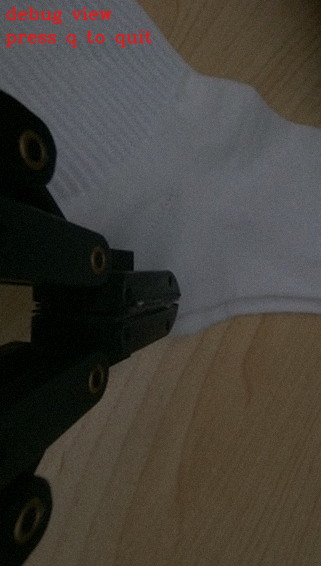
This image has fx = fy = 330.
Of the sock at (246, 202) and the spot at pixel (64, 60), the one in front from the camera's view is the spot at pixel (64, 60).
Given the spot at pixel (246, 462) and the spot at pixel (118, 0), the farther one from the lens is the spot at pixel (246, 462).
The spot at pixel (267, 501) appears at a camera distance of 14 cm.
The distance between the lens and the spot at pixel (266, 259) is 14 cm.
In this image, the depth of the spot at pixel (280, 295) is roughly 14 cm.
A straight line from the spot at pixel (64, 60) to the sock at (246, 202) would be 8 cm long.
